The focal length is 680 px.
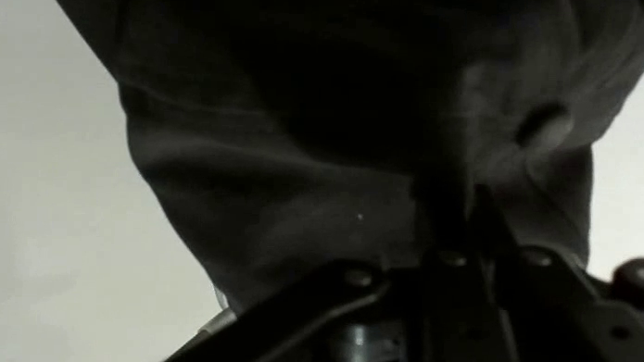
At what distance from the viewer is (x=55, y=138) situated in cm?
63.6

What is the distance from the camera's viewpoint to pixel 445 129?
157 mm

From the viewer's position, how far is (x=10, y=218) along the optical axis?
651 millimetres

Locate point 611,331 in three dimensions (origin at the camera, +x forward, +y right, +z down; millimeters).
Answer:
(97, 42, 22)

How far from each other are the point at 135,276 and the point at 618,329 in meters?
0.597

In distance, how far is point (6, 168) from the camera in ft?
2.113

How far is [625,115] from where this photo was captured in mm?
585

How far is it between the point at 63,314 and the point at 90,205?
112 mm

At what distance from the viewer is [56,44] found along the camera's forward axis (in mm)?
626

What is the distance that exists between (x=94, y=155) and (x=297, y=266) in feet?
1.631

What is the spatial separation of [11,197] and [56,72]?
0.127m

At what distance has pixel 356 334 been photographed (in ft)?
0.384

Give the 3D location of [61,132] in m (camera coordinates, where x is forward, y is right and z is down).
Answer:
(0.635, -0.241, -0.045)

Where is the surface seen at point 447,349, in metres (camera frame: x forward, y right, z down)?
(0.094, 0.017, 0.023)

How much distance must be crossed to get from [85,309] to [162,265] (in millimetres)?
89

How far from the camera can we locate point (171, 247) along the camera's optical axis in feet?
2.103

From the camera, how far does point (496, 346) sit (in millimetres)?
94

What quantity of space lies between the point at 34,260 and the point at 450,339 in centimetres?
63.2
